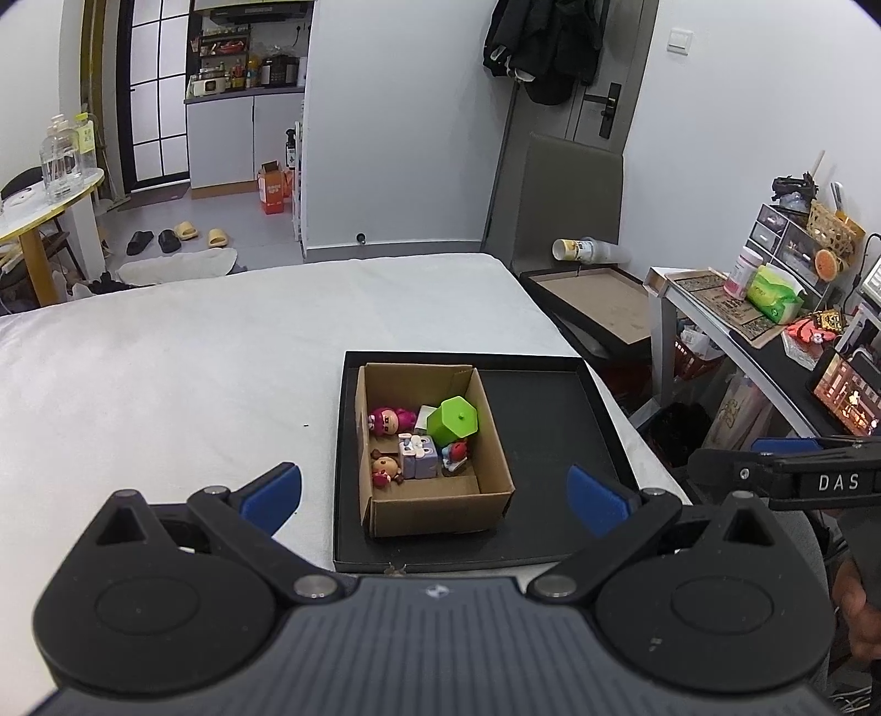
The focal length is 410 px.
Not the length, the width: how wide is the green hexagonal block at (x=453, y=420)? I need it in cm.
Probably around 7.1 cm.

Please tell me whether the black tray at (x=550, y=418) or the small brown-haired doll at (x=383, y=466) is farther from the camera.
The black tray, by depth.

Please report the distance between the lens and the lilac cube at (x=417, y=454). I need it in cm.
The depth is 50.8 cm.

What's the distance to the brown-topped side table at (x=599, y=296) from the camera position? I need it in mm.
1064 mm or so.

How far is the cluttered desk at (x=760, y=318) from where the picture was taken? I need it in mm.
Estimated at 564 mm.

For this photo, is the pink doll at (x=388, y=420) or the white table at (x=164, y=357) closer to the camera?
Looks like the pink doll.

